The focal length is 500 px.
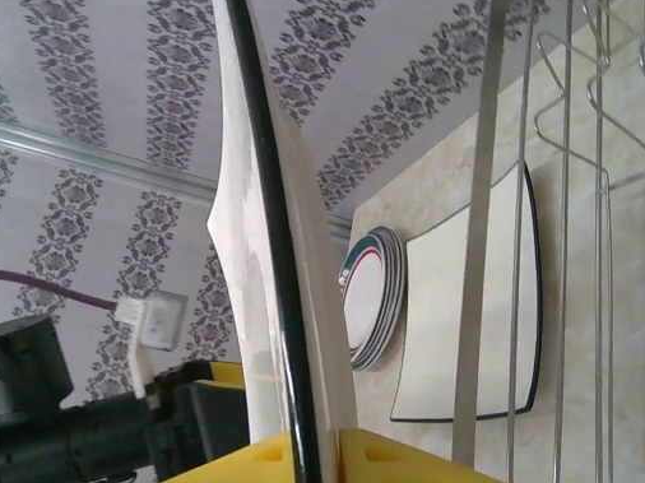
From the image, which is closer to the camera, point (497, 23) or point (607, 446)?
point (607, 446)

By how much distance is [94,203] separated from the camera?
84.3cm

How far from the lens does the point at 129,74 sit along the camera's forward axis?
637mm

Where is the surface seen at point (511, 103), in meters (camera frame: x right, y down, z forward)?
(0.193, -0.140, 0.518)

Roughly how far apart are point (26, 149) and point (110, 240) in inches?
7.80

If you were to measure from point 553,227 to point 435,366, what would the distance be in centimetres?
18.6

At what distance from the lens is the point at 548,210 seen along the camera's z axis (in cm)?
42.2

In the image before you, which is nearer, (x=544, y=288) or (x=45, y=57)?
(x=544, y=288)

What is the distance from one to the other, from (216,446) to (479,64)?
1.418 feet

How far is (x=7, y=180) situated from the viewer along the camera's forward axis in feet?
2.644

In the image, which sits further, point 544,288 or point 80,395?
point 80,395

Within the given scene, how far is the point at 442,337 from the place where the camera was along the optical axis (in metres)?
0.521

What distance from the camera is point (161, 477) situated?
1.034 ft

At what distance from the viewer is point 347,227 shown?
3.143 ft

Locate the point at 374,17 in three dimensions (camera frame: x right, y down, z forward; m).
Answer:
(0.049, -0.211, 0.482)

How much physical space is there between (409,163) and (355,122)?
4.53 inches

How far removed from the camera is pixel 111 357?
31.36 inches

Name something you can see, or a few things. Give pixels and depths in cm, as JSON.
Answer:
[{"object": "flat square plate", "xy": [436, 324], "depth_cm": 53.9}]
